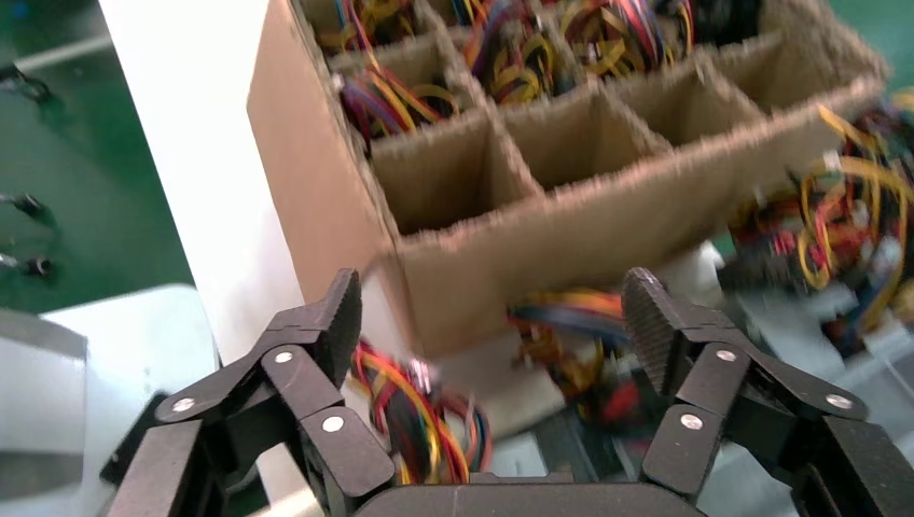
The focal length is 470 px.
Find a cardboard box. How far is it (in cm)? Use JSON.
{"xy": [535, 196], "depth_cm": 30.3}
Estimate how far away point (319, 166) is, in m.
0.319
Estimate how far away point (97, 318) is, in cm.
100.2
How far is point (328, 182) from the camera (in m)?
0.311
